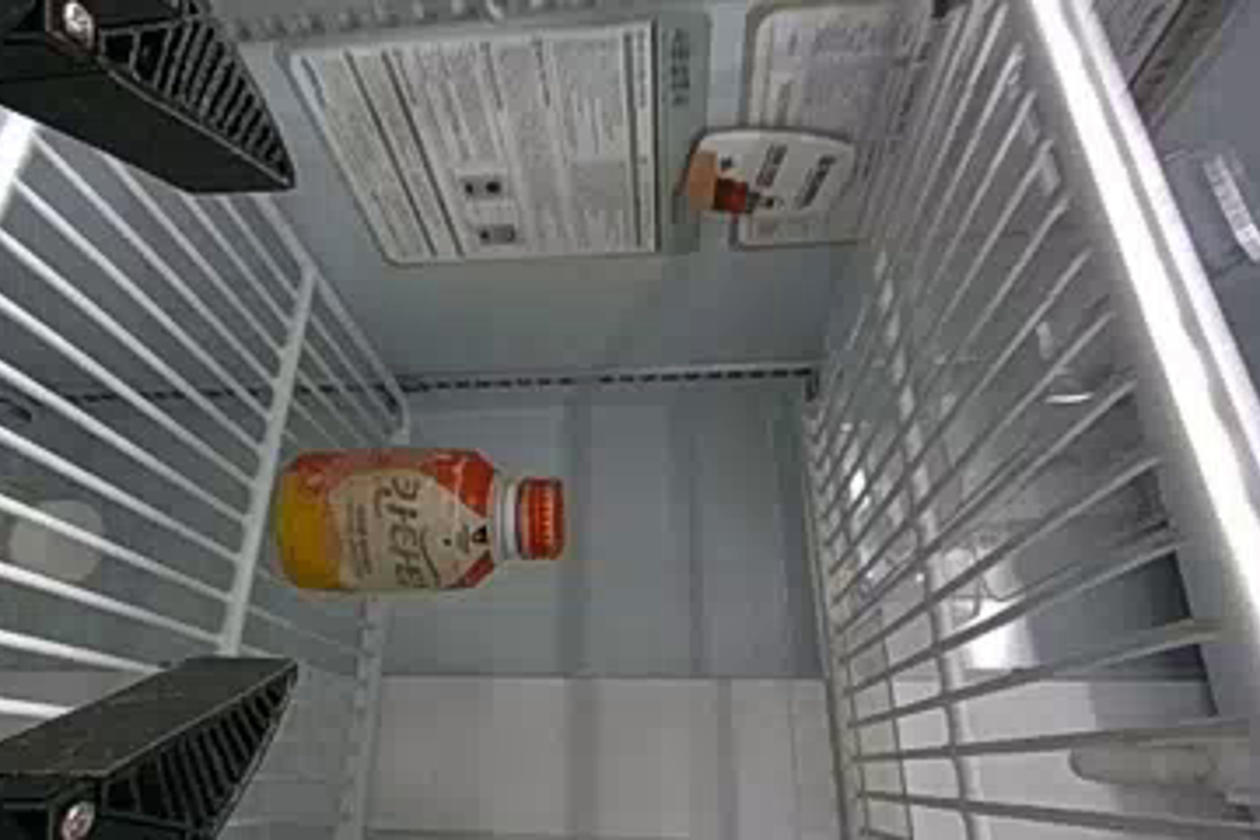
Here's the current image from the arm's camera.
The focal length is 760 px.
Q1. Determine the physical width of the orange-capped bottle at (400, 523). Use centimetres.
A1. approx. 6.3 centimeters

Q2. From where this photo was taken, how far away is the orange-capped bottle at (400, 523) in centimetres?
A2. approx. 33.0 centimeters

